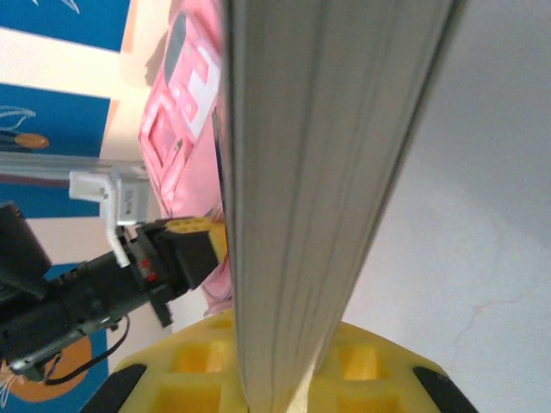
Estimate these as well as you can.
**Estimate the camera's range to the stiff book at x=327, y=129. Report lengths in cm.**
approx. 5.0 cm

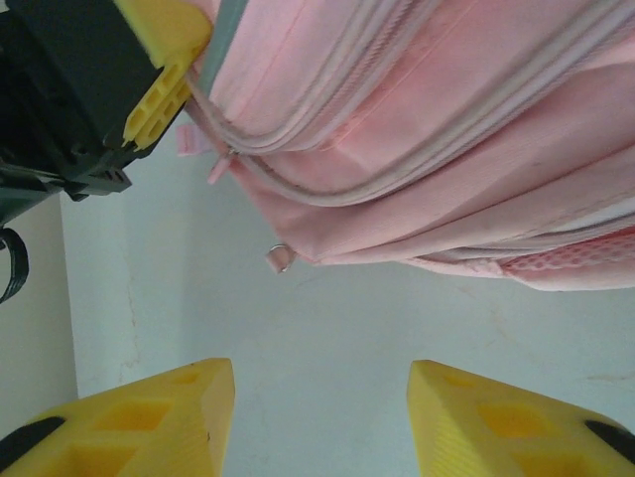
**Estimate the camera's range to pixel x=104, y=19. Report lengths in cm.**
approx. 14.6 cm

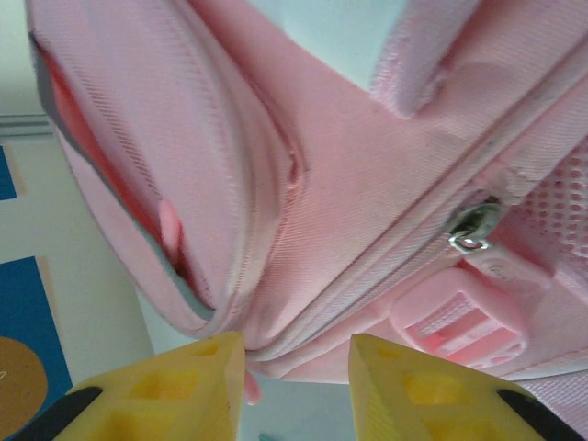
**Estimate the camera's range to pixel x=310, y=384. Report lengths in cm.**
approx. 28.5 cm

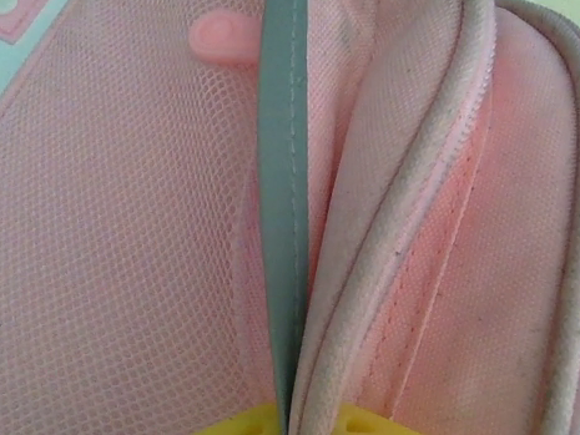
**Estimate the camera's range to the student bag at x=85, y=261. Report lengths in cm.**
approx. 15.0 cm

